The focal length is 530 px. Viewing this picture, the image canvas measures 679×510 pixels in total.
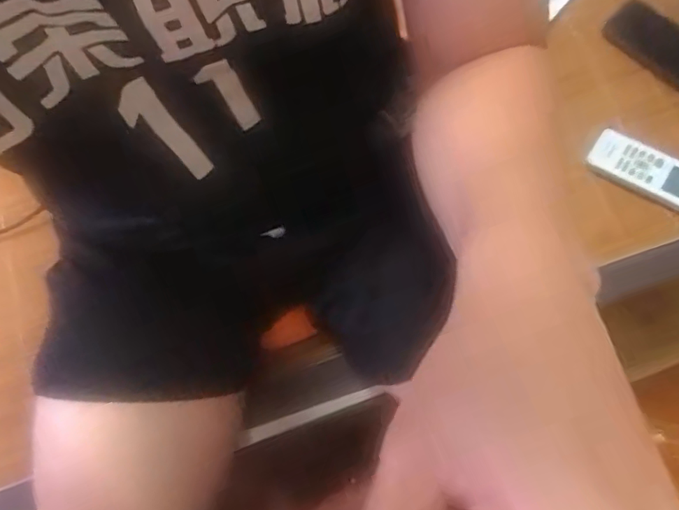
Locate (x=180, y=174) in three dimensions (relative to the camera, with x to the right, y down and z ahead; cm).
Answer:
(-13.4, -6.8, 45.2)

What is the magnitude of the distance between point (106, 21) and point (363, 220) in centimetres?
23.6

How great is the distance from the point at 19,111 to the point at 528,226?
0.906 feet

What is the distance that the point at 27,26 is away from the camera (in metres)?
0.28

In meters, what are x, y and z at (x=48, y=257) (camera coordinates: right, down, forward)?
(-0.388, 0.003, 0.719)

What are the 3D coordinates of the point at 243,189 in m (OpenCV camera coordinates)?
(-0.083, -0.057, 0.462)

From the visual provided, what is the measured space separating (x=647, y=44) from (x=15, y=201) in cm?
87.1

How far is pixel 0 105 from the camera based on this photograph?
28.9 cm

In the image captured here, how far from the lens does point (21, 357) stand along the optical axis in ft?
2.17

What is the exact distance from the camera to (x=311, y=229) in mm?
461

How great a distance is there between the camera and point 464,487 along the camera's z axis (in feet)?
0.46

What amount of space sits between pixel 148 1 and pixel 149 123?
0.354ft

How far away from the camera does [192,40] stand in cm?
30.6

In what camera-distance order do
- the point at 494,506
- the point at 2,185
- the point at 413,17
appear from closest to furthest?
the point at 494,506, the point at 413,17, the point at 2,185

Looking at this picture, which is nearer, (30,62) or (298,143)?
(30,62)

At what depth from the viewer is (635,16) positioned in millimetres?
719

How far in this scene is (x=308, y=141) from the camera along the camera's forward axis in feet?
1.46

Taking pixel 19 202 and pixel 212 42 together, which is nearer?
pixel 212 42

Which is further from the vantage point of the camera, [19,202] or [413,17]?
[19,202]

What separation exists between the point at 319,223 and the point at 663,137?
525 millimetres

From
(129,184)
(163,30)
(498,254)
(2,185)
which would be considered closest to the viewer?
(498,254)

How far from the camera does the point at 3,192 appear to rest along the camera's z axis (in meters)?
0.71

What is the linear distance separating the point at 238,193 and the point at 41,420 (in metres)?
0.27
